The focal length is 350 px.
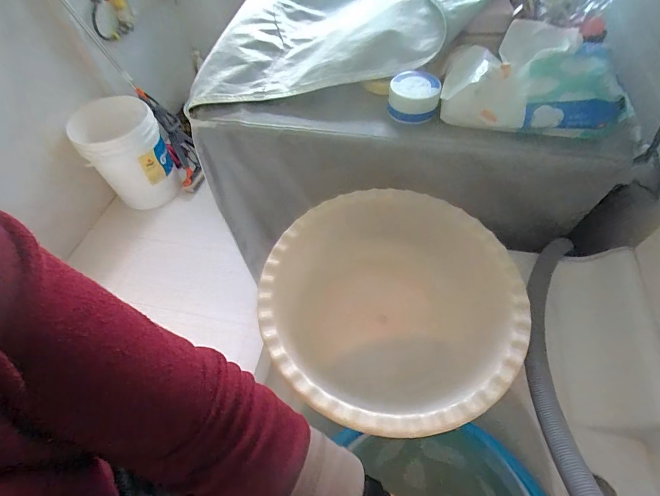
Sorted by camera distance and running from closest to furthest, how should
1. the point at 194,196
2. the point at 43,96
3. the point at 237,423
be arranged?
1. the point at 237,423
2. the point at 43,96
3. the point at 194,196

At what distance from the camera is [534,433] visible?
394 mm

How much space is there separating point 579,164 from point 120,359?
51.6 centimetres

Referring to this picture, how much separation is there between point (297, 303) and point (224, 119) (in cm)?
28.0

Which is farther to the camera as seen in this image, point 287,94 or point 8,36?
point 8,36

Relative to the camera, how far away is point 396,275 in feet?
1.653

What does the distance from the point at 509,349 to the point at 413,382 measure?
4.62 inches

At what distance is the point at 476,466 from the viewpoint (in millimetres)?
391

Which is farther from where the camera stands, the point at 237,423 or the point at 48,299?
the point at 237,423

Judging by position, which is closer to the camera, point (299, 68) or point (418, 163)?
point (418, 163)

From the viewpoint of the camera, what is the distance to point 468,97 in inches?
17.46

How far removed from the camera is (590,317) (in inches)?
17.70

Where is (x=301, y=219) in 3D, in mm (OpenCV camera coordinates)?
(-38, -37, 466)

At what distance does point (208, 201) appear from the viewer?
5.322 feet

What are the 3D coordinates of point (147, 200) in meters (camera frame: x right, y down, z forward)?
(-0.806, -0.208, 1.557)

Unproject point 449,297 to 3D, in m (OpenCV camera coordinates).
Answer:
(0.154, 0.064, 0.455)

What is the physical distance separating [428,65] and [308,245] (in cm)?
31.0

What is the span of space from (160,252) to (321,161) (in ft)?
4.125

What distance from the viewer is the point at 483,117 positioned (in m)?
0.447

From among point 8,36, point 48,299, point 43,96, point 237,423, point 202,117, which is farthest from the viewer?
point 43,96

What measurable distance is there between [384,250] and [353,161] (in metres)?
0.141

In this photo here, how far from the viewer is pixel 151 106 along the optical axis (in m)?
1.468

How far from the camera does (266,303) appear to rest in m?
0.408
